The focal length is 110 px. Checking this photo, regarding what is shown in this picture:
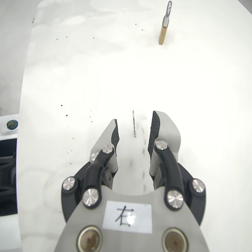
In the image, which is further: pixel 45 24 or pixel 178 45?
pixel 45 24

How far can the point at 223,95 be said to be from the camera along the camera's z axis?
17.8 cm

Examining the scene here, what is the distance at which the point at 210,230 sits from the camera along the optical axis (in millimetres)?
133

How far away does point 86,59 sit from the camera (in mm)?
214

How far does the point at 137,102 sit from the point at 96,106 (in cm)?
6.7

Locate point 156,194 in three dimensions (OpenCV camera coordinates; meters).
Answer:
(0.016, 0.035, 0.060)

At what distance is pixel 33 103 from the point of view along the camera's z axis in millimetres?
194

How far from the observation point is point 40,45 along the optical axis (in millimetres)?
234

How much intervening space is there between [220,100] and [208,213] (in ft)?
0.54

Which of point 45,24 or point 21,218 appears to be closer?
point 21,218

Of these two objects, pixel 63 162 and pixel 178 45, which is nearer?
pixel 63 162

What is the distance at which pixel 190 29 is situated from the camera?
223 mm

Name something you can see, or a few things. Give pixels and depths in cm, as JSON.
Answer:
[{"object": "key", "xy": [133, 124], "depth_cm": 17.2}]

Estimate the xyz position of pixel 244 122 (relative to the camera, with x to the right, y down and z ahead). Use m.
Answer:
(0.183, -0.005, 0.164)

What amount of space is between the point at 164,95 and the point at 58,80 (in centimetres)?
19.1

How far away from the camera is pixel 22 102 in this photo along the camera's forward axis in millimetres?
196

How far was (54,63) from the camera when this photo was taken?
21.6 centimetres

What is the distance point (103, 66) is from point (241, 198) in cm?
29.2
